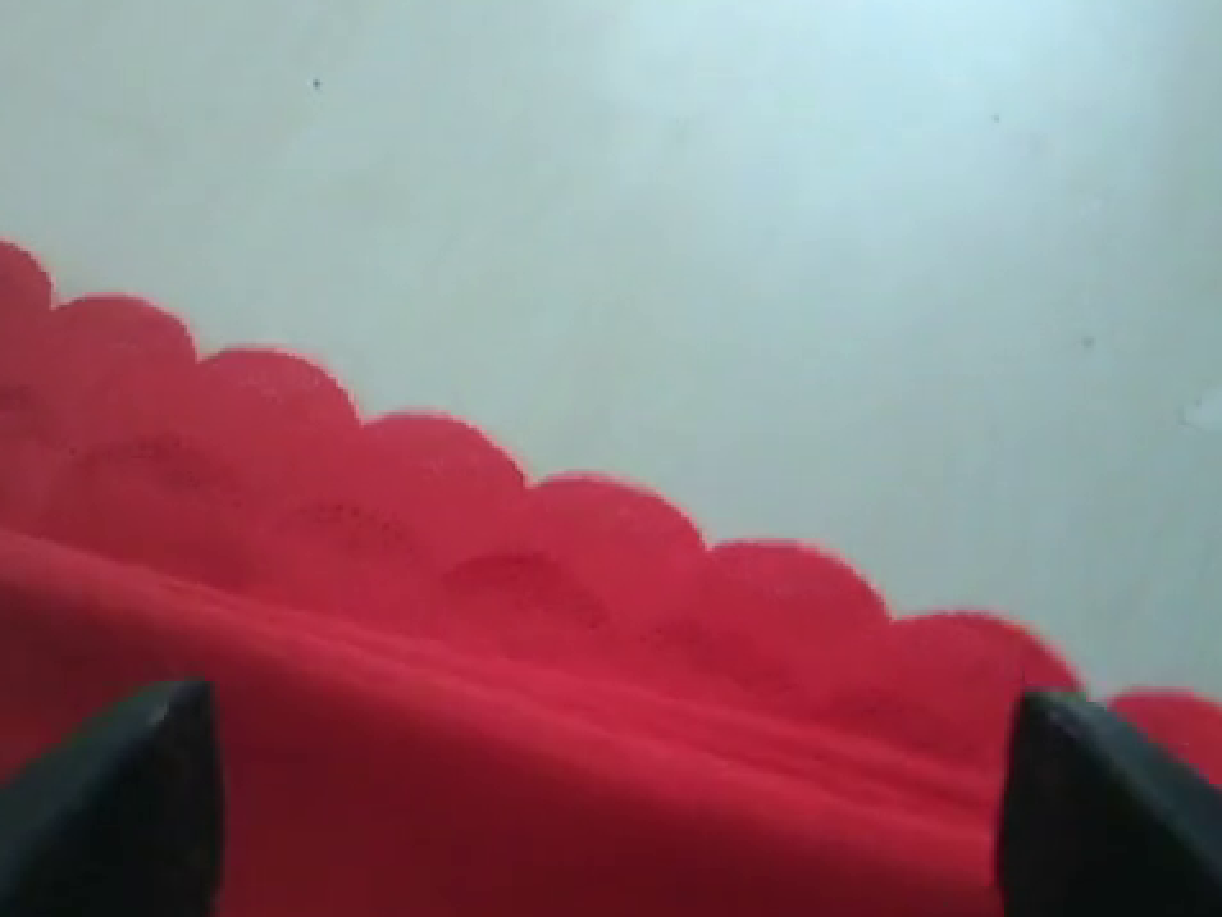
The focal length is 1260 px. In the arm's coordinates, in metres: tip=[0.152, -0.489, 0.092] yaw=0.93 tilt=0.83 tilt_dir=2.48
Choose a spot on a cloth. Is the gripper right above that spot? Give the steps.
Cloth: pixel (564, 910)
Going straight down, the gripper lands at: (604, 911)
Error right in the image ≈ -0.006 m
Error up in the image ≈ 0.000 m
Image right, in the arm's axes = (cos(yaw), sin(yaw)) = (cos(0.93), sin(0.93)) = (0.598, 0.802)
Image up, in the arm's axes = (-sin(yaw), cos(yaw)) = (-0.802, 0.598)
Move = error right · image right + error up · image up = -0.006 · (0.598, 0.802) + 0.000 · (-0.802, 0.598) = (-0.004, -0.005) m
Goal = tip + move = (0.152, -0.489) + (-0.004, -0.005) = (0.148, -0.494) m
Length of the move = √((-0.004)² + (-0.005)²) = 0.006 m
Lined up (within 0.02 m)? 0.006 < 0.02, so yes
